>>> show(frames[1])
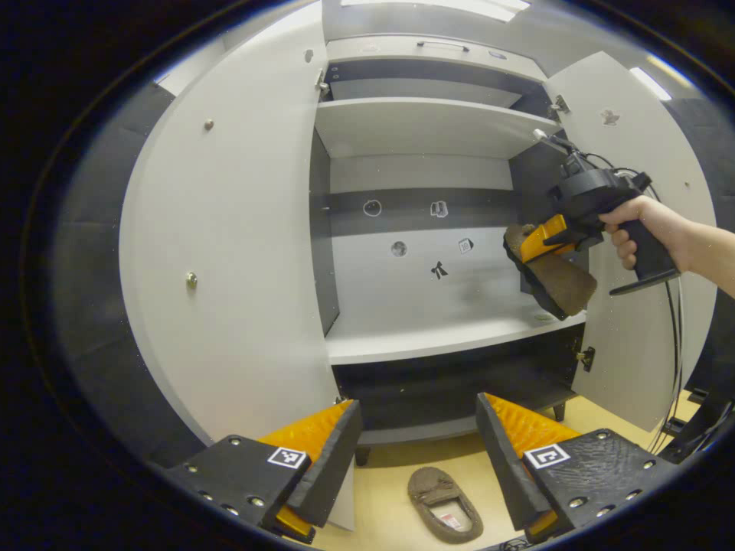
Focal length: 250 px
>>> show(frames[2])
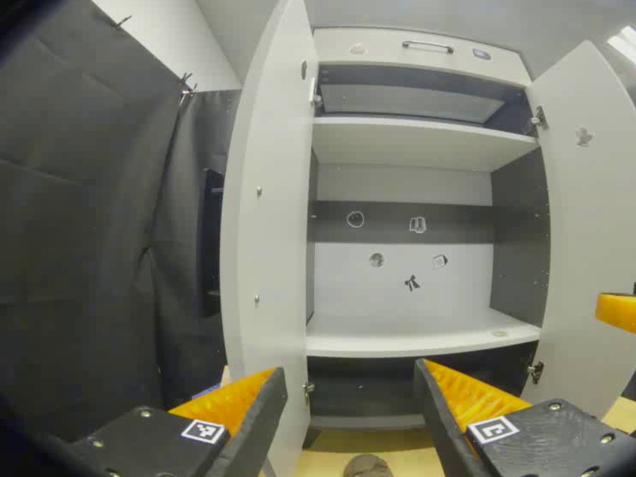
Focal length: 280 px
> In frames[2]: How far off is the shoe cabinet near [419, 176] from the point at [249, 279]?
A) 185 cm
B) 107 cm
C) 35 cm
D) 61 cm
D
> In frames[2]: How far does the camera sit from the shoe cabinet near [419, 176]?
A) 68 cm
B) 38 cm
A
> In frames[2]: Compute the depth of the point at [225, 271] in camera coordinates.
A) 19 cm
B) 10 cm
A
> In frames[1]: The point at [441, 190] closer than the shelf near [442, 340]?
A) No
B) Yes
A
